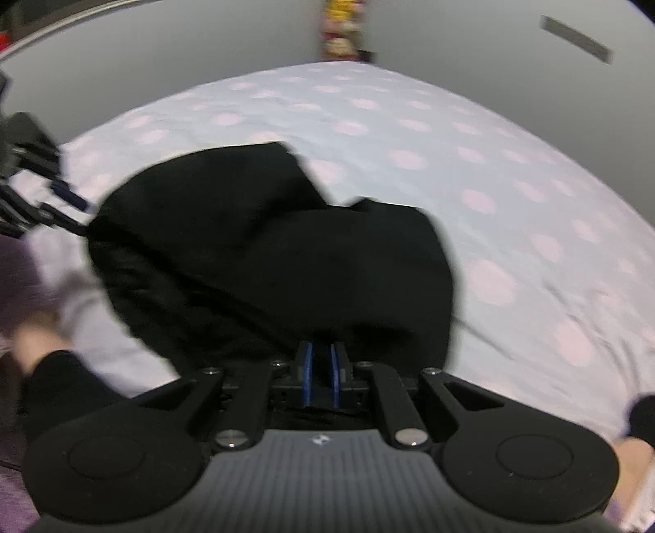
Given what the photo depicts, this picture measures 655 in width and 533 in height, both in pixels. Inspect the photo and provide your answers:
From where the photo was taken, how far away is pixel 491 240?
0.380 metres

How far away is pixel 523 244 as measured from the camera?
384 millimetres

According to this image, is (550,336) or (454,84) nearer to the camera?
(550,336)

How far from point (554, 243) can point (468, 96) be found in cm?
150.1

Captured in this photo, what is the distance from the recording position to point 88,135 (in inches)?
22.19

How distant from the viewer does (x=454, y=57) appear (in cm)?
133.0

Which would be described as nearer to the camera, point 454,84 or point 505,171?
point 505,171

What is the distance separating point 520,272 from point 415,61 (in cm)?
179.8

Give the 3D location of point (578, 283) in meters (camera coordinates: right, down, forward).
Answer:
(0.385, 0.013, 0.346)

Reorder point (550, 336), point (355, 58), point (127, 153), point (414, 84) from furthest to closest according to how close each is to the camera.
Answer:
point (355, 58) → point (414, 84) → point (127, 153) → point (550, 336)

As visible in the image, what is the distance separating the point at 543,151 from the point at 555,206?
362mm

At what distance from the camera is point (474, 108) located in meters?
0.830

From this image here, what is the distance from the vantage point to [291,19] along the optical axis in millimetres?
1415

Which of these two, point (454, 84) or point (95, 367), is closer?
point (95, 367)

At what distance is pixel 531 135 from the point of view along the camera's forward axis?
0.766 m

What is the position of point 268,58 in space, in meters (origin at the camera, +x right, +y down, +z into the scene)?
(-0.346, -1.340, 1.533)

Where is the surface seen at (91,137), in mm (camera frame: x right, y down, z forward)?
(-595, -352, 552)

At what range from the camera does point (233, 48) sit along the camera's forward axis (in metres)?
1.327

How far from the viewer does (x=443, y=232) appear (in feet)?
1.243

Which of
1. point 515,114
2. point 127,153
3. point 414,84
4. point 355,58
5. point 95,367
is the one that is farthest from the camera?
point 355,58

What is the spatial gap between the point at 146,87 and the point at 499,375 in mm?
1731

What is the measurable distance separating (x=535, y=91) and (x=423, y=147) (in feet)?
4.344

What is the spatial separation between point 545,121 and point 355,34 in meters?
1.320
